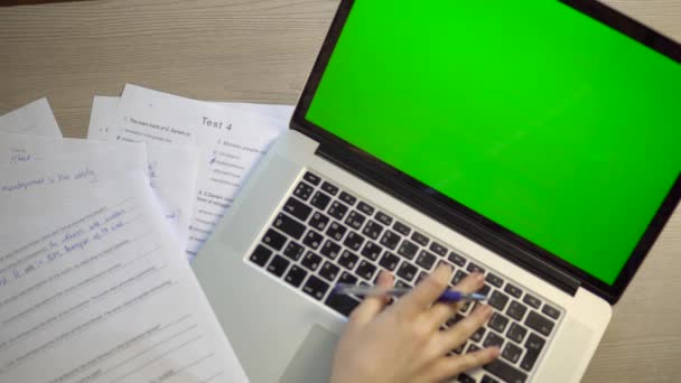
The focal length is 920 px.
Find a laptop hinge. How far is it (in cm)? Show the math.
Location: (451, 220)
Edge pixels: (319, 146), (577, 287)
Size in the image = √((577 − 319)² + (287 − 146)²) = 294 px
Real size ≈ 28.2 cm
Distance = focal length × real size / size in the image = 920 × 28.2 / 294 = 88.2 cm
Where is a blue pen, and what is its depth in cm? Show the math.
Location: (403, 291)
Edge pixels: (334, 288), (486, 298)
Size in the image = √((486 − 334)² + (298 − 288)²) = 152 px
Real size ≈ 13.8 cm
Distance = focal length × real size / size in the image = 920 × 13.8 / 152 = 83.5 cm
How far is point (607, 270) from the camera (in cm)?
85.1
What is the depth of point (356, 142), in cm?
88.7
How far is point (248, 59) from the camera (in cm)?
98.1
